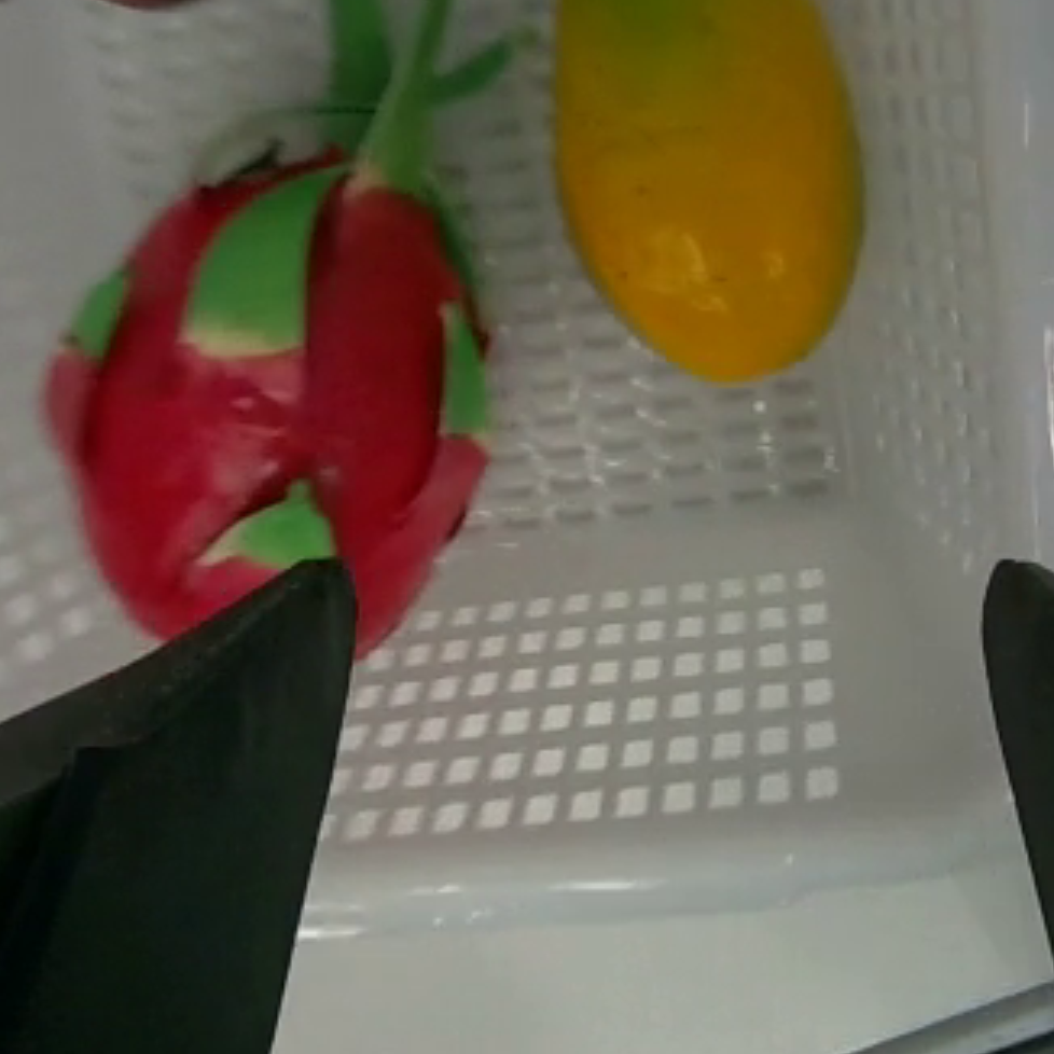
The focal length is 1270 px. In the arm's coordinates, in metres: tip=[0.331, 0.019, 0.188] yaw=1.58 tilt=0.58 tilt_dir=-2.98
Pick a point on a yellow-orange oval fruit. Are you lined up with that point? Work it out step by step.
Yellow-orange oval fruit: pixel (706, 114)
Spot straight below the gripper: (726, 353)
Offset right in the image ≈ -0.004 m
Offset up in the image ≈ 0.049 m
Image right, in the arm's axes = (cos(yaw), sin(yaw)) = (cos(1.58), sin(1.58)) = (-0.009, 1.000)
Image up, in the arm's axes = (-sin(yaw), cos(yaw)) = (-1.000, -0.009)
Move = offset right * image right + offset up * image up = -0.004 * (-0.009, 1.000) + 0.049 * (-1.000, -0.009) = (-0.049, -0.004) m
Goal = tip + move = (0.331, 0.019) + (-0.049, -0.004) = (0.282, 0.015) m
Length of the move = sqrt((-0.049)^2 + (-0.004)^2) = 0.049 m
Lined up (within 0.02 m)? 0.049 >= 0.02, so no
